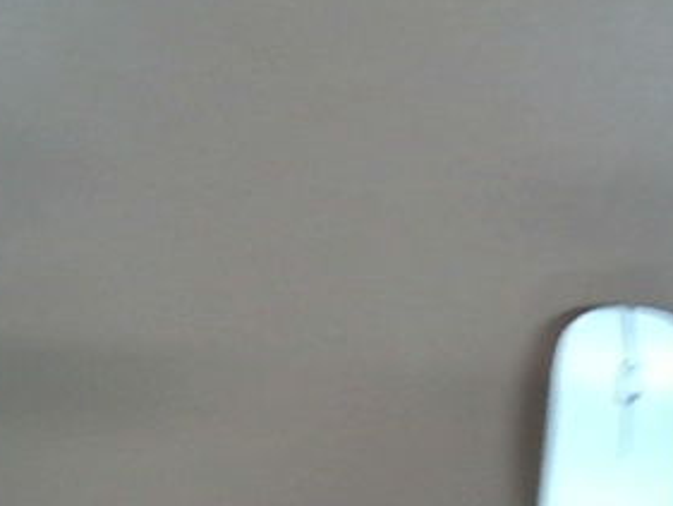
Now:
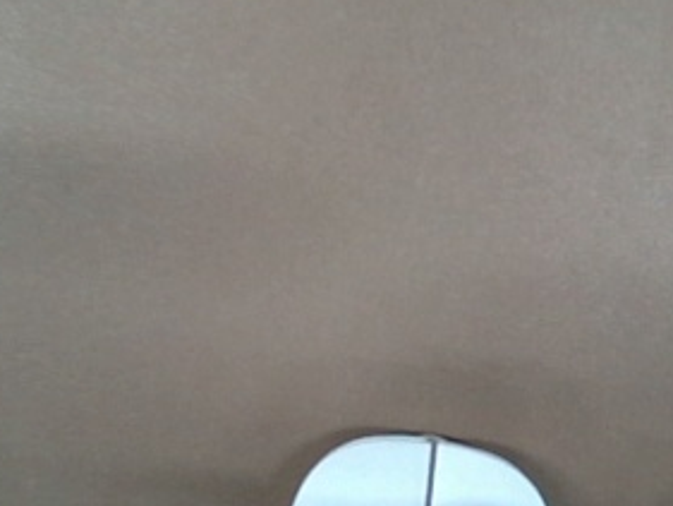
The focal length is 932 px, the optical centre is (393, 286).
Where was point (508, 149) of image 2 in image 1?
[649, 153]
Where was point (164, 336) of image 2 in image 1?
[475, 270]
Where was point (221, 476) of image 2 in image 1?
[509, 340]
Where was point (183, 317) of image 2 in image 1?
[485, 259]
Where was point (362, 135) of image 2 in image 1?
[573, 154]
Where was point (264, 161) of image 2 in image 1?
[523, 173]
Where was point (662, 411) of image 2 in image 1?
out of view
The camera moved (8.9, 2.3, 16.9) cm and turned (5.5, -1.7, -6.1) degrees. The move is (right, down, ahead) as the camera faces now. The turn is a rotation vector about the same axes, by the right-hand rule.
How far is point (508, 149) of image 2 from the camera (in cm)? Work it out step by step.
Match in image 1: (649, 153)
Lens distortion: small
With the camera's turn undone = (649, 153) rotated by (-5.5, 1.7, 6.1) degrees = (685, 272)
Shift in x = 685 - 508 = 177 px
Pixels from centre = 685 - 393 = 292 px
Depth = (focal length * move right - pixels from centre * move ahead) / shift = (932 * 8.9 - 292 * 16.9) / 177 = (8294.8 - 4934.8) / 177 = 3360 / 177 = 19.0 cm
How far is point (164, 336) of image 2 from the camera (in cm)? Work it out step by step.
Match in image 1: (475, 270)
Lens distortion: small
With the camera's turn undone = (475, 270) rotated by (-5.5, 1.7, 6.1) degrees = (500, 370)
Shift in x = 500 - 164 = 336 px
Pixels from centre = 500 - 393 = 107 px
Depth = (focal length * move right - pixels from centre * move ahead) / shift = (932 * 8.9 - 107 * 16.9) / 336 = (8294.8 - 1808.3) / 336 = 6486.5 / 336 = 19.3 cm
